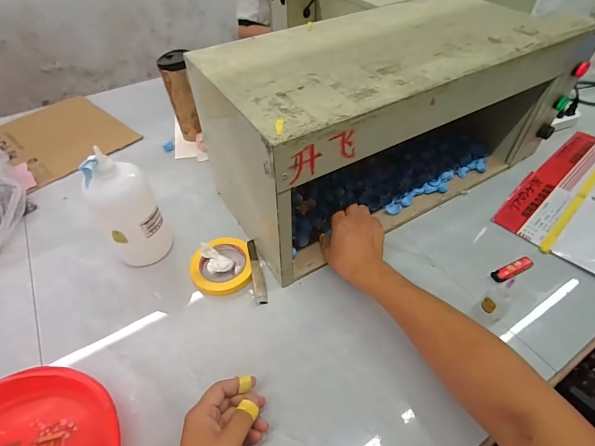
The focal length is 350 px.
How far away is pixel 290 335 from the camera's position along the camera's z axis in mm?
524

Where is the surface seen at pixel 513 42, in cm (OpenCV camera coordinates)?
(33.3, -27.9, 53.4)

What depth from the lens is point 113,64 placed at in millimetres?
1866

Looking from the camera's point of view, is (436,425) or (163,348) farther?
(163,348)

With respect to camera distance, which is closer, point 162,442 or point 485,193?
point 162,442

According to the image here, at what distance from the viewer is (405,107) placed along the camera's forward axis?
440 millimetres

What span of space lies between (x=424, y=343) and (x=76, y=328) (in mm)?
498

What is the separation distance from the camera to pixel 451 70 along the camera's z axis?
1.540 ft

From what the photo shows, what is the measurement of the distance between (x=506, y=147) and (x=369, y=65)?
0.412 m

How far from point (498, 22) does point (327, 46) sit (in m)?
0.305

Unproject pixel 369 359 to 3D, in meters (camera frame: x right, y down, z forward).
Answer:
(0.101, 0.191, 0.493)

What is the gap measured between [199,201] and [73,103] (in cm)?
55.7

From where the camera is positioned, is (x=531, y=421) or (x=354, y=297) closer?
(x=531, y=421)

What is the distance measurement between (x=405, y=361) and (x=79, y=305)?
503mm

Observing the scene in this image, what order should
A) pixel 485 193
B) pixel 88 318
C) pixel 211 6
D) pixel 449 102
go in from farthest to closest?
pixel 211 6
pixel 485 193
pixel 88 318
pixel 449 102

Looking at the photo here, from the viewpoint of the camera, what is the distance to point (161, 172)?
30.54 inches

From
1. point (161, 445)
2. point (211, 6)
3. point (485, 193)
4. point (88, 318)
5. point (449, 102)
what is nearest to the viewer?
point (161, 445)

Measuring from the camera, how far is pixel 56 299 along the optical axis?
0.557 meters

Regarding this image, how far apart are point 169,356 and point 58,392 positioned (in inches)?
5.37

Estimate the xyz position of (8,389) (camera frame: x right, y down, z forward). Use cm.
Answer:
(-36.5, 21.1, 44.1)

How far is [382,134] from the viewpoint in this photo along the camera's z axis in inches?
17.71

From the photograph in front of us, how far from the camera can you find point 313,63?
0.497 m

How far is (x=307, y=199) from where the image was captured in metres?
0.663
